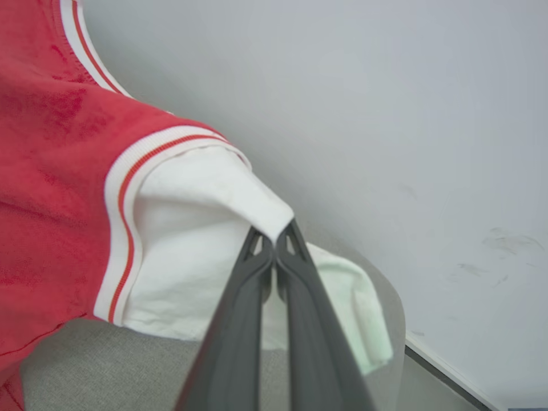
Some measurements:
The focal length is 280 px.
**The spot at column 246, row 137 and the spot at column 100, row 379: which is further from the camera?**
spot at column 246, row 137

**How far back from the lens is the spot at column 461, row 179? In millimetres, please. No need to be exact. Just the number.**
475

**please estimate depth for the spot at column 535, row 229
In millimetres, please. No need to be exact. Just the number.**
473

**Distance from the spot at column 535, row 229 to the spot at column 100, row 379? In millimetres, please. No need to be exact. Just the number.**
658

**How much more distant from the viewpoint is the spot at column 192, row 55 than the spot at column 540, row 116? In millimetres, please. No need to be exact. Just the number.**
163

**Any idea how far the spot at column 192, row 55 is from the spot at column 540, row 116? In millimetres, please. No need to be exact. Just the number.**
580

